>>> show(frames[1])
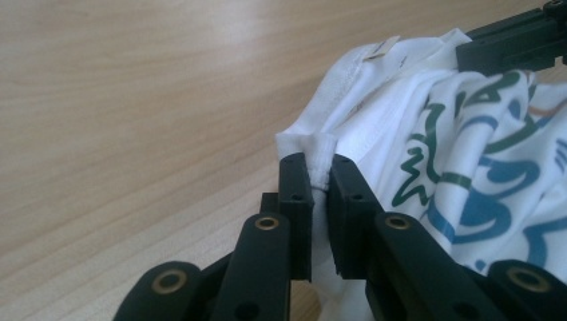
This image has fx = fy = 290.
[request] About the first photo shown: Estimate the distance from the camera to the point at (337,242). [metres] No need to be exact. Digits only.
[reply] 0.08
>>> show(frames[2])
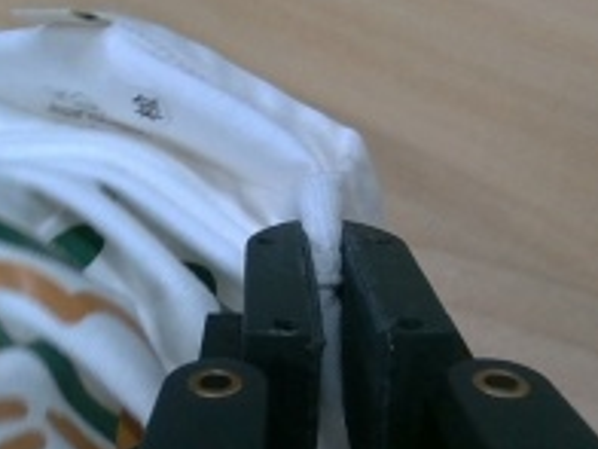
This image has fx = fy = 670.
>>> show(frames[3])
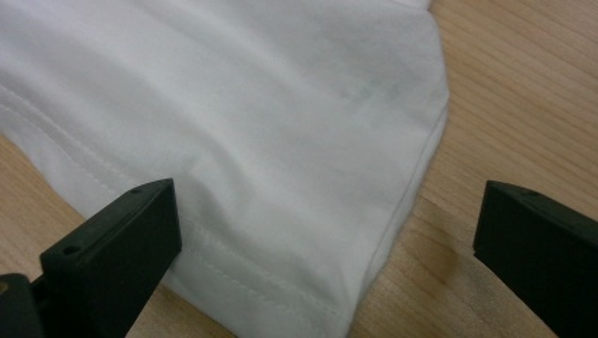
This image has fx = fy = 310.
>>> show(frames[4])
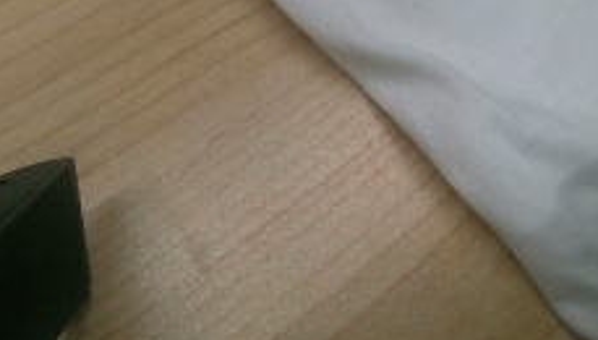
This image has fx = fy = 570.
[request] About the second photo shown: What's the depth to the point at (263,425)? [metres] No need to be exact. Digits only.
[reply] 0.06
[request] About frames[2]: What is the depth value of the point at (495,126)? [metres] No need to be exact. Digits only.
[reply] 0.18
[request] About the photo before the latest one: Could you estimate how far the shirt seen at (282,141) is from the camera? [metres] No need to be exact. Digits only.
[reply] 0.11
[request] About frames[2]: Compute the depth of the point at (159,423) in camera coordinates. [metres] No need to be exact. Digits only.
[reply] 0.06
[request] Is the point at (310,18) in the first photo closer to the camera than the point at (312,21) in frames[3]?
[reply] no
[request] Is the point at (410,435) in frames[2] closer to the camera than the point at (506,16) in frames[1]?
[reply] yes
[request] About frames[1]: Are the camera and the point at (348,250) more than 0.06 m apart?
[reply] yes
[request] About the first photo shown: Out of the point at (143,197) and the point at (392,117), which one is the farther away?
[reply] point at (143,197)
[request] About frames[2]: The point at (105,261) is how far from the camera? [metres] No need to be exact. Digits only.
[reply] 0.13
